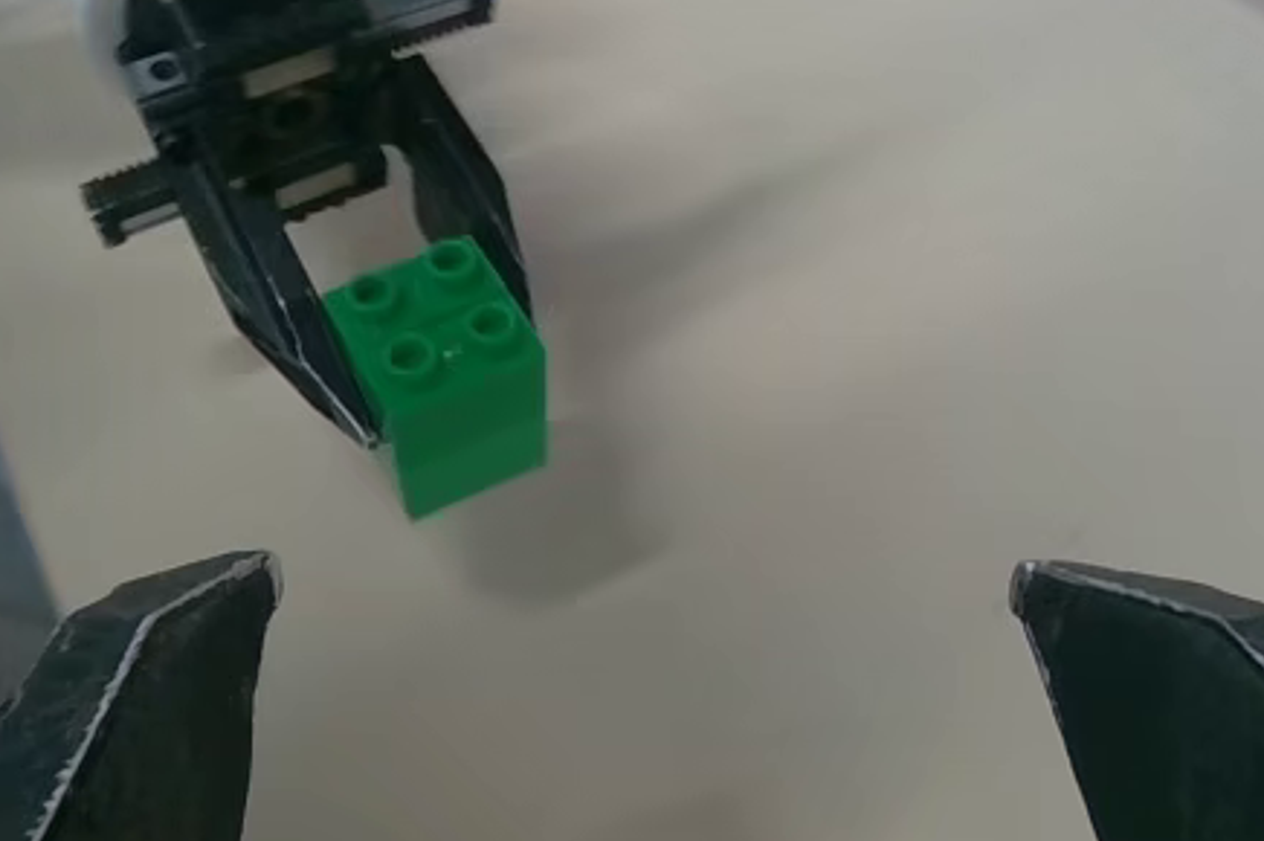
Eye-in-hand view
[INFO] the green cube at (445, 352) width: 3.3 cm
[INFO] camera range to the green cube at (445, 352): 20.8 cm
